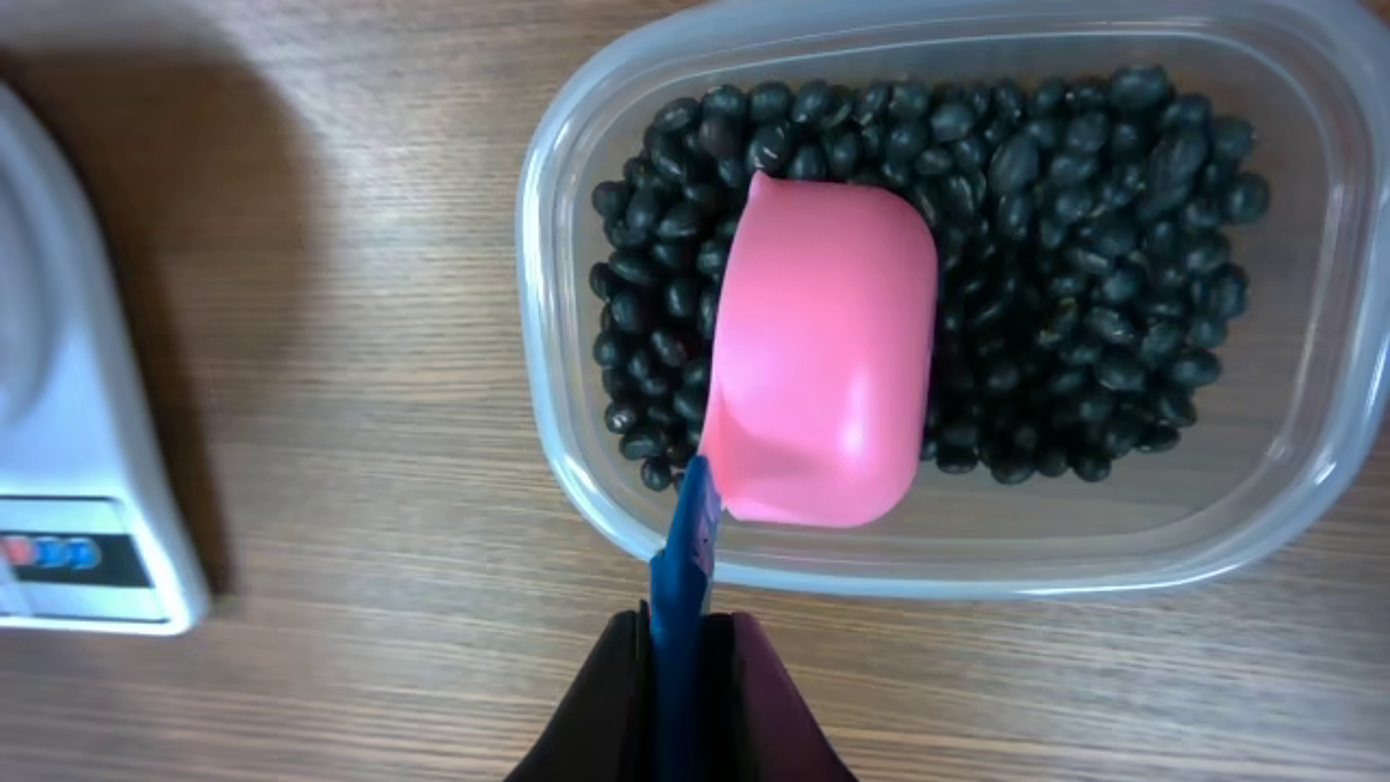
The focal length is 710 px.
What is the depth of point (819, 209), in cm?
13.9
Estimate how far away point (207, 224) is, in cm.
23.4
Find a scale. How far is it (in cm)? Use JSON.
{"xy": [98, 563], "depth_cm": 25.6}
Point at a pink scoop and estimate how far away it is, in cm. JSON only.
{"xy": [828, 300], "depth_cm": 13.2}
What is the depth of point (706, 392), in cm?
16.6
